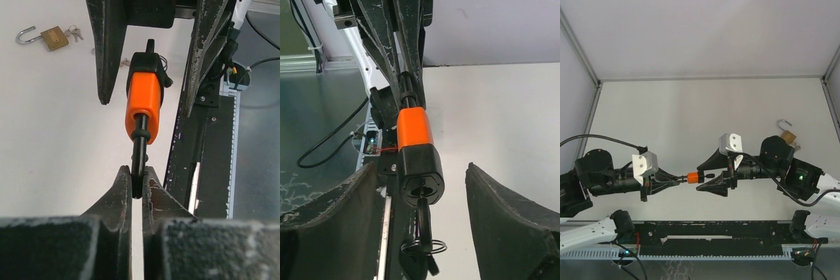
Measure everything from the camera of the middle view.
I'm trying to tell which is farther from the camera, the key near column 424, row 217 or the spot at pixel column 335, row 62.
the spot at pixel column 335, row 62
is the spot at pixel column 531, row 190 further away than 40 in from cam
no
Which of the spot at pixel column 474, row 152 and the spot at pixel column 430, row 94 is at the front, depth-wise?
the spot at pixel column 474, row 152
